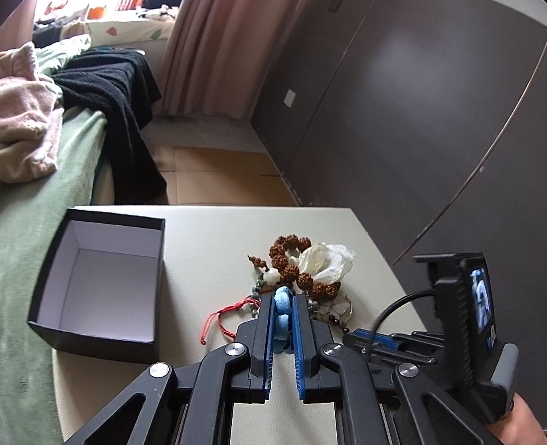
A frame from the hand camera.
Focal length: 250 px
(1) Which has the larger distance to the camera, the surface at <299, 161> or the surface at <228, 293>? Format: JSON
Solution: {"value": "surface at <299, 161>"}
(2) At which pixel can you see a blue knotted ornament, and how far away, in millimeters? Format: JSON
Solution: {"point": [281, 312], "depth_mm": 119}
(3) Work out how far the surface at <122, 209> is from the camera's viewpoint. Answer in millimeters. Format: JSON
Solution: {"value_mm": 262}
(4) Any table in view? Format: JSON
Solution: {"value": true}
